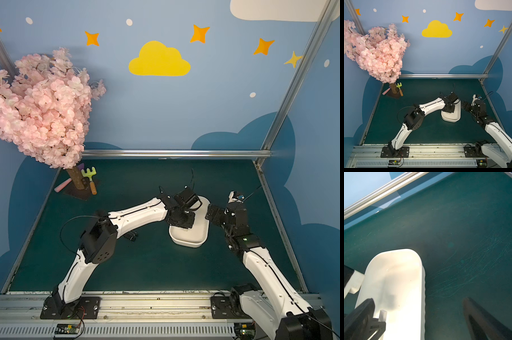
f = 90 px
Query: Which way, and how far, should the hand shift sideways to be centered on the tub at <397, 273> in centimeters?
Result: Left by 5.8 centimetres
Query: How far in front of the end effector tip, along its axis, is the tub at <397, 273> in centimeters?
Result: 17.6 centimetres
